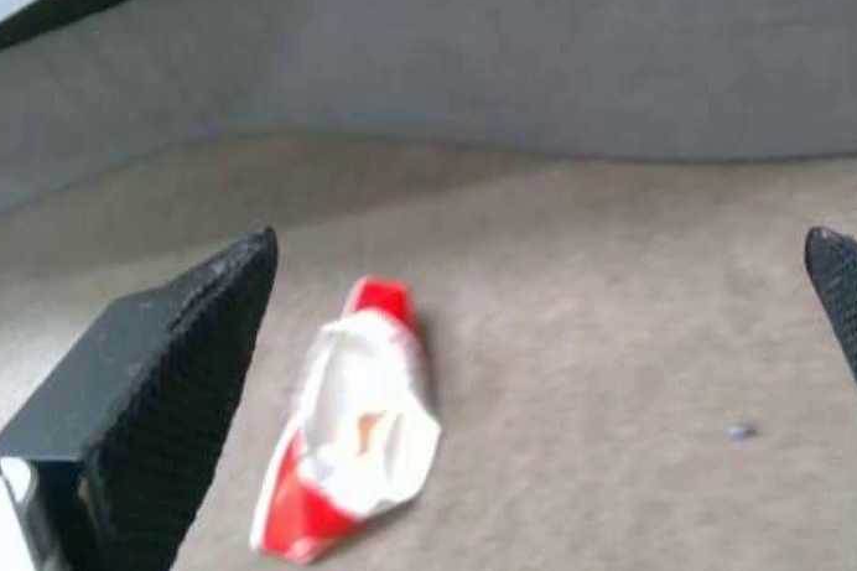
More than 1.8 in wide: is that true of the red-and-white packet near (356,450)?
yes
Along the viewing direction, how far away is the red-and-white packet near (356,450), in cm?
41.0 cm
